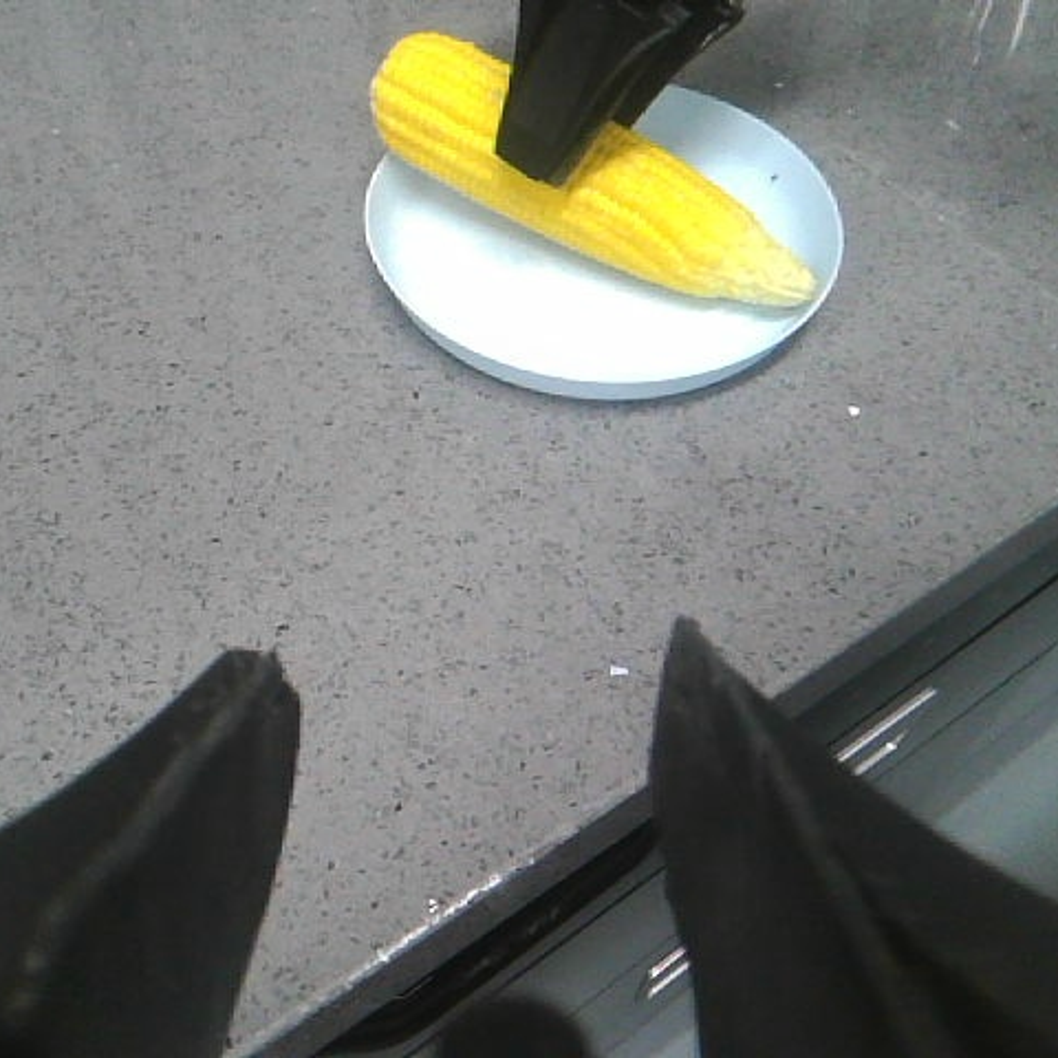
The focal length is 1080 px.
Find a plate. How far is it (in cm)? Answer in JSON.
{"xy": [549, 320], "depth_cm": 40.4}
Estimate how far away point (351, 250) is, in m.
0.435
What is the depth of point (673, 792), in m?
0.116
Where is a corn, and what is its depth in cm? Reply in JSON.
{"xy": [638, 208], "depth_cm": 38.7}
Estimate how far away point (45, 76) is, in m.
0.512
